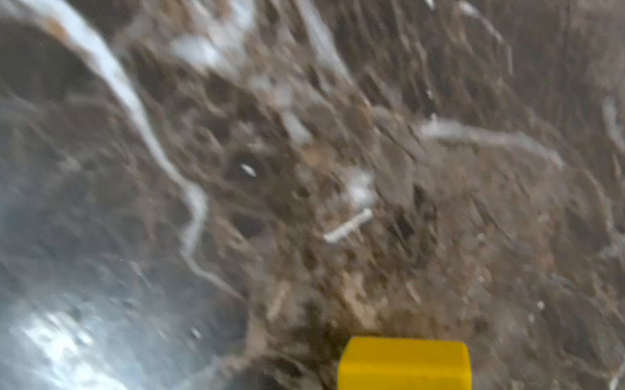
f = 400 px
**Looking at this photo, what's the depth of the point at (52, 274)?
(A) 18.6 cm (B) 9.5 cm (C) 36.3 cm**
(B) 9.5 cm

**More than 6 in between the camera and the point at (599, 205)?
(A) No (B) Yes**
(A) No

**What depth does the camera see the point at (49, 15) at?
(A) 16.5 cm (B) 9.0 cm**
(B) 9.0 cm

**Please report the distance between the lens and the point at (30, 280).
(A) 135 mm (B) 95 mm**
(B) 95 mm

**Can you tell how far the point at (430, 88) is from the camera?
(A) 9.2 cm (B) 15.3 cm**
(A) 9.2 cm

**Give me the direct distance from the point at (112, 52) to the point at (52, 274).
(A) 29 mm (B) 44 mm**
(B) 44 mm

